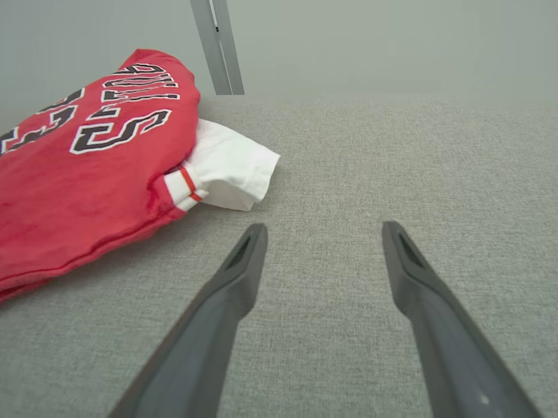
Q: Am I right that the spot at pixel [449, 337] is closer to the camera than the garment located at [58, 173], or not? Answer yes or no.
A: Yes.
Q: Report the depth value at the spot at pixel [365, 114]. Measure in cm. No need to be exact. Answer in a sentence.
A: From the viewpoint of this photo, the spot at pixel [365, 114] is 31 cm away.
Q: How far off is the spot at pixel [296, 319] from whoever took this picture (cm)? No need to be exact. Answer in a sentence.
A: The spot at pixel [296, 319] appears at a camera distance of 15 cm.
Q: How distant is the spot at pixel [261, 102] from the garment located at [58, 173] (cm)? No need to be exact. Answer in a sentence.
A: The segment joining the garment located at [58, 173] and the spot at pixel [261, 102] has a length of 23 cm.
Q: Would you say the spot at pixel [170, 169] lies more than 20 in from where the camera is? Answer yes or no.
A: No.
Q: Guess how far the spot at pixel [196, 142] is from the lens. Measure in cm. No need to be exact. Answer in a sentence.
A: Measured from the camera, the spot at pixel [196, 142] is 22 cm away.
